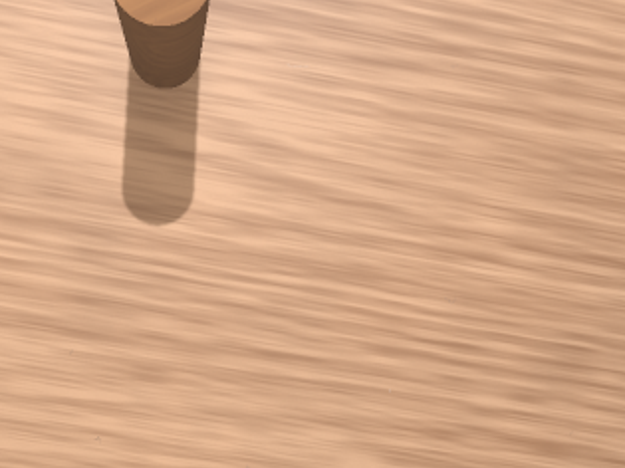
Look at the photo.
**Question:** In three-dimensional space, how far apart are pixel column 185, row 175 and pixel column 127, row 110? (Unit: centimetres) Digits only.
**Answer:** 4.0

**Question:** Does pixel column 524, row 411 lie farther from the camera than pixel column 74, row 427?
**Answer:** yep

**Question:** From where this photo was taken, how far away is pixel column 114, row 207? (Unit: centimetres) Digits only.
**Answer:** 23.9

**Question:** how about pixel column 135, row 395, is it farther than 15 cm from the camera
**Answer:** yep

**Question:** Identify the one closer to the camera: pixel column 185, row 175 or pixel column 522, row 72.
**Answer:** pixel column 185, row 175

